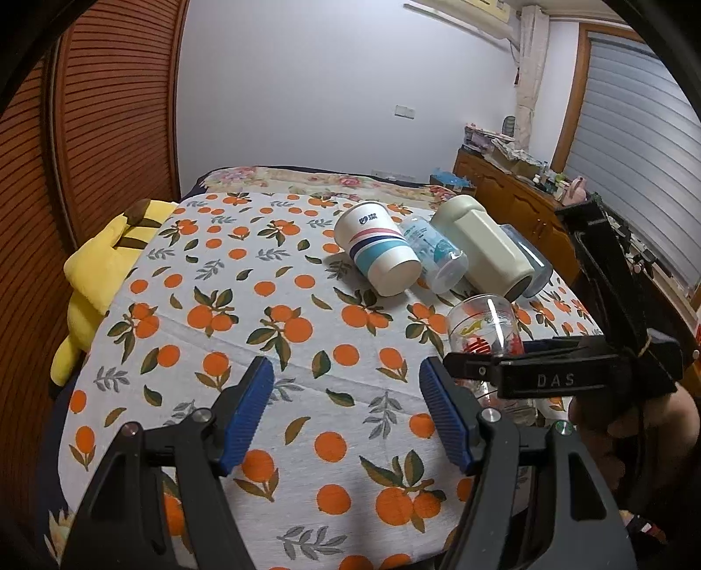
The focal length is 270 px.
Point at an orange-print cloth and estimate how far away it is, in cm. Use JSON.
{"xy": [346, 479], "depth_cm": 13.7}
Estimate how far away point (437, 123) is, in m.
1.924
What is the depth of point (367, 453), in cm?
15.3
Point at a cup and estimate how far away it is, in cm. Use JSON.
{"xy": [366, 230], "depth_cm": 26.1}
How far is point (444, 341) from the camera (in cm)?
24.0
